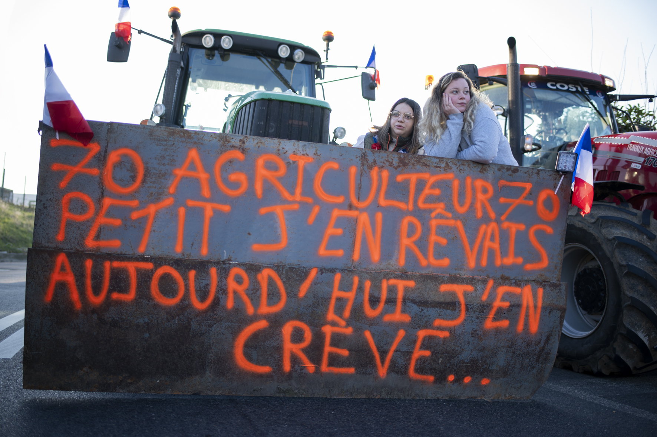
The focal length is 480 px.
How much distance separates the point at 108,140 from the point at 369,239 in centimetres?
161

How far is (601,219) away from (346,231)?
8.24ft

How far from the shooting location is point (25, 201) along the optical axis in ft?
196

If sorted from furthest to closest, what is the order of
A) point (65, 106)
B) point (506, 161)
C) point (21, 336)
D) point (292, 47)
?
1. point (292, 47)
2. point (21, 336)
3. point (506, 161)
4. point (65, 106)

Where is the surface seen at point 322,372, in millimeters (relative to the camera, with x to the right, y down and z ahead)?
(-39, 914, 2869)

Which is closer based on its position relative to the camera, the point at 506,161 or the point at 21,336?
the point at 506,161

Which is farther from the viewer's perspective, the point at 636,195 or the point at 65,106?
the point at 636,195

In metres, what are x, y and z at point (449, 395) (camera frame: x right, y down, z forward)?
(0.76, 1.11, 3.02)

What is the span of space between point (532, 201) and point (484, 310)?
0.80 meters

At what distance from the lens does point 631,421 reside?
2.99 m

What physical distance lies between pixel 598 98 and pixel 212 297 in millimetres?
5583

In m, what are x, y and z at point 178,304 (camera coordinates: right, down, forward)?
(-0.84, 0.48, 2.71)

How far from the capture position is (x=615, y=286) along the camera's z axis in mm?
3885

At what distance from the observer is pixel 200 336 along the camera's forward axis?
2730 mm

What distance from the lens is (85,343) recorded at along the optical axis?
2.63 m

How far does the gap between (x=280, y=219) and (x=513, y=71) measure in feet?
11.9

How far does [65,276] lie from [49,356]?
1.42ft

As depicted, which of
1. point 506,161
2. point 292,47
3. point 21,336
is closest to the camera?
point 506,161

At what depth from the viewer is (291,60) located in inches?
233

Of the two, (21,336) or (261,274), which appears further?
(21,336)

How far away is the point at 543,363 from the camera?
10.1 feet

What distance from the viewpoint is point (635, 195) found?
4.31m

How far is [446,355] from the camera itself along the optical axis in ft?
9.75
